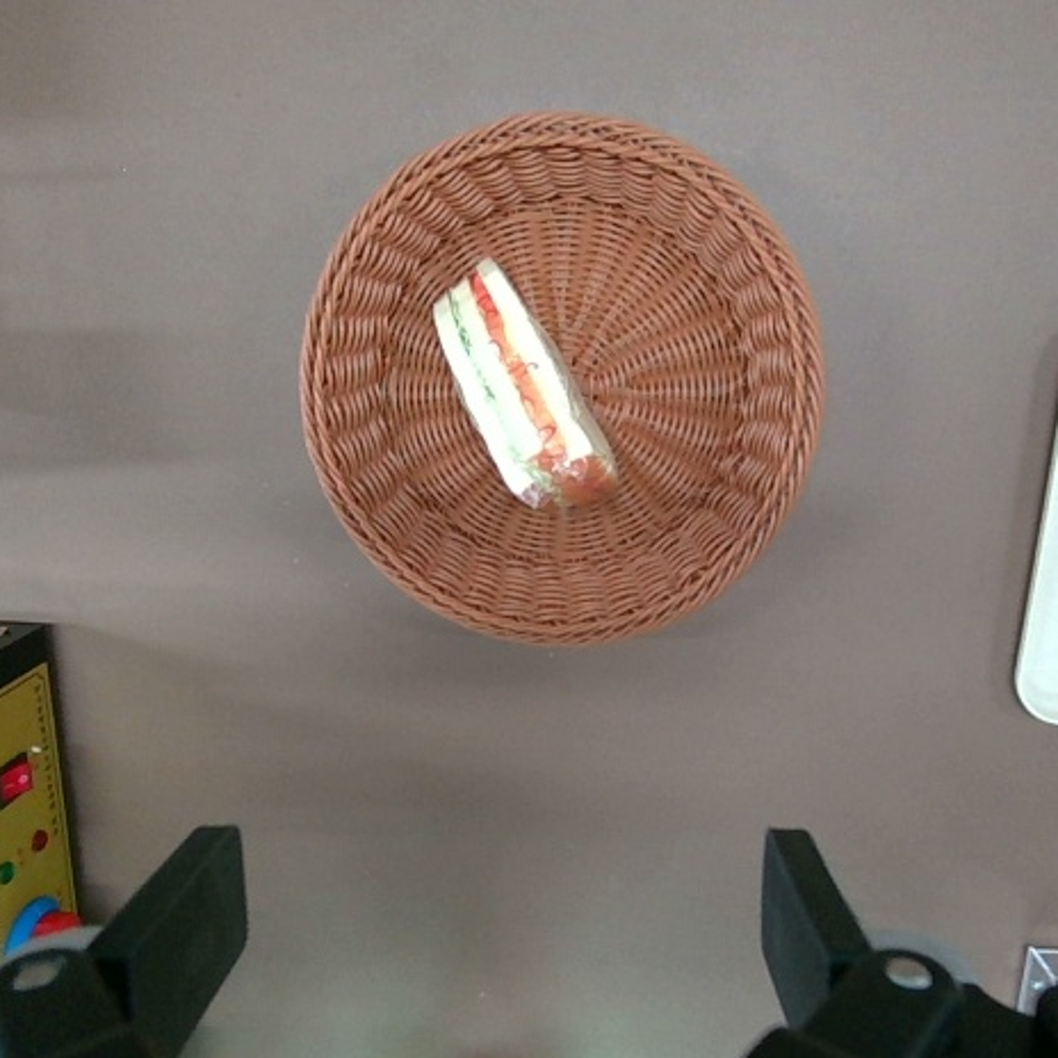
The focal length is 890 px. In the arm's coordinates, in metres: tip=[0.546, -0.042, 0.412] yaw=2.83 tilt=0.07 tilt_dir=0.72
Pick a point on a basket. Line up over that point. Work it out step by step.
Basket: at (730, 274)
Where the gripper would land: (577, 494)
Offset right in the image ≈ 0.090 m
Offset up in the image ≈ 0.133 m
Image right, in the arm's axes = (cos(yaw), sin(yaw)) = (cos(2.83), sin(2.83)) = (-0.952, 0.307)
Image up, in the arm's axes = (-sin(yaw), cos(yaw)) = (-0.307, -0.952)
Move = offset right × image right + offset up × image up = 0.090 × (-0.952, 0.307) + 0.133 × (-0.307, -0.952) = (-0.127, -0.099) m
Target = tip + move = (0.546, -0.042) + (-0.127, -0.099) = (0.419, -0.141) m
Length of the move = √((-0.127)² + (-0.099)²) = 0.161 m
Lined up already (within 0.02 m)? 0.161 ≥ 0.02, so no
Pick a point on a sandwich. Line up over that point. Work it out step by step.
Sandwich: at (521, 388)
Where the gripper would land: (577, 494)
Offset right in the image ≈ -0.026 m
Offset up in the image ≈ 0.070 m
Image right, in the arm's axes = (cos(yaw), sin(yaw)) = (cos(2.83), sin(2.83)) = (-0.952, 0.307)
Image up, in the arm's axes = (-sin(yaw), cos(yaw)) = (-0.307, -0.952)
Move = offset right × image right + offset up × image up = -0.026 × (-0.952, 0.307) + 0.070 × (-0.307, -0.952) = (0.003, -0.075) m
Target = tip + move = (0.546, -0.042) + (0.003, -0.075) = (0.549, -0.117) m
Length of the move = √(0.003² + (-0.075)²) = 0.075 m
Lined up already (within 0.02 m)? 0.075 ≥ 0.02, so no
